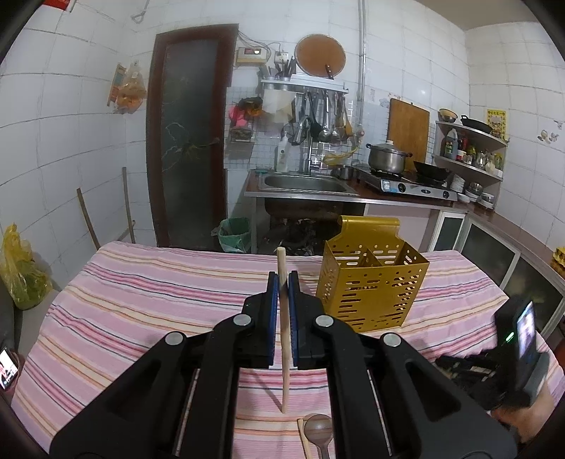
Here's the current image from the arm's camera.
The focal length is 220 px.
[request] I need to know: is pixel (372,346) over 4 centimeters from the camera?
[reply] yep
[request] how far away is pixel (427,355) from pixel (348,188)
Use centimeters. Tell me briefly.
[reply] Just about 103.8 centimeters.
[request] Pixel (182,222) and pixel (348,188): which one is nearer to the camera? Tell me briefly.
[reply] Pixel (348,188), by the look of it.
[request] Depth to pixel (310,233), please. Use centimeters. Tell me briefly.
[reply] About 144.0 centimeters from the camera.
